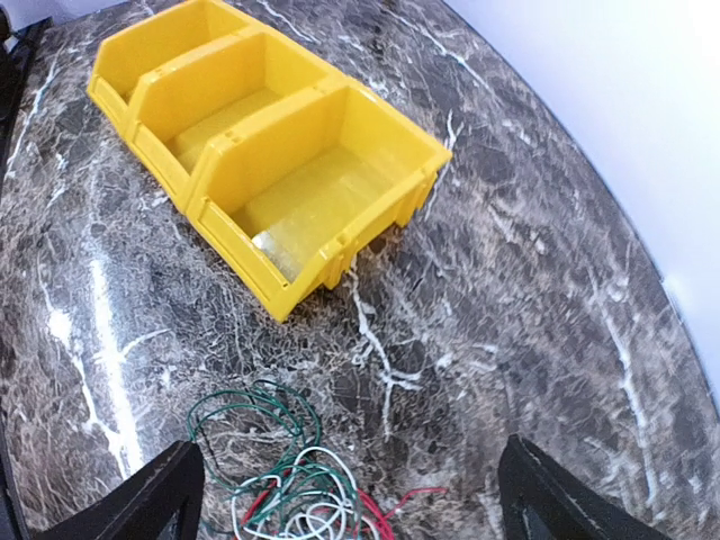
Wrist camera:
Work out how far left or right the yellow bin at (x=284, y=160) is from the claw.
2.3 inches left.
How far is the yellow bin at (x=284, y=160) beyond where the jaws currently end, along the gripper axis?
Looks like 10.6 inches.
